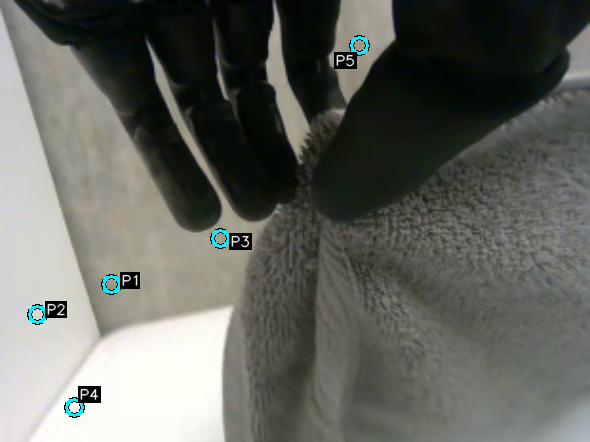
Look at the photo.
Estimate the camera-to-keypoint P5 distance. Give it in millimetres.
Roughly 694 millimetres
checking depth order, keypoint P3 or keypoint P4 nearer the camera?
Keypoint P4
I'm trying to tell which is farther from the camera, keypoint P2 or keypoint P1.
Keypoint P1
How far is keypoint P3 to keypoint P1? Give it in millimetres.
Roughly 238 millimetres
